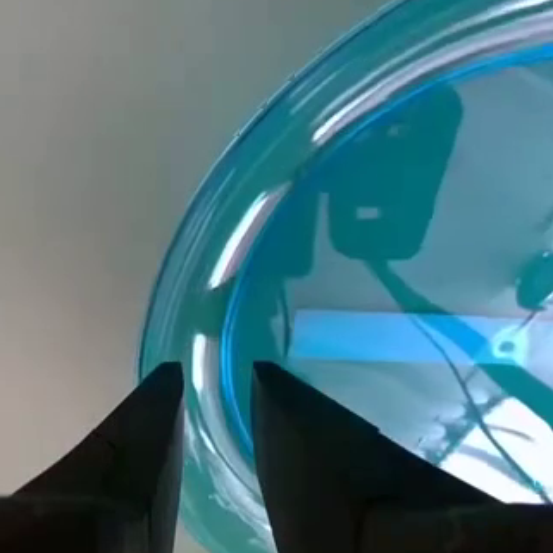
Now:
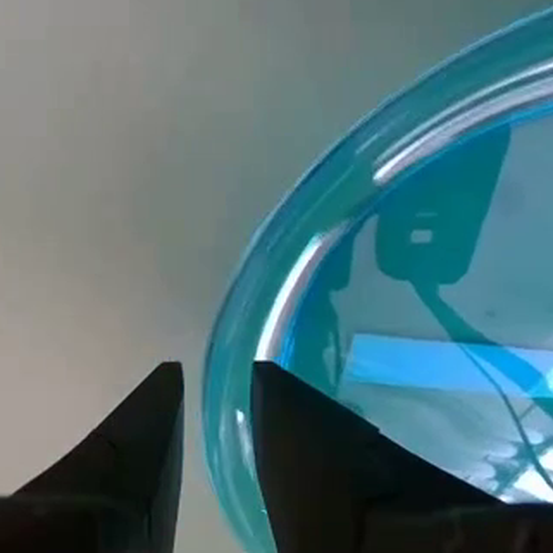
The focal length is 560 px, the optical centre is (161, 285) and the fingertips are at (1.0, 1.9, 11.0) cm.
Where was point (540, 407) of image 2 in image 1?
[483, 371]
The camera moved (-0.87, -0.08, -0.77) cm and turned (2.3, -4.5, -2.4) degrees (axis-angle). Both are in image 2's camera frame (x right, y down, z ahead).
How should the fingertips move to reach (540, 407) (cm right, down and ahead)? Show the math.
In image 1: (483, 371)
Lens distortion: too large to triangulate
Estimated depth ≈ 12.7 cm
Right of the camera = (x - centre x) * depth / focal length = (540 - 161) * 12.7 / 560 = 8.6 cm
Down from the camera = (y - centre y) * depth / focal length = (407 - 285) * 12.7 / 560 = 2.8 cm
Offset = (right, down, depth) - fingertips = (8.6, 2.8, 12.7) - (1.0, 1.9, 11.0) = (7.6, 0.9, 1.7) cm
Would the fingertips close on that exact spot? no
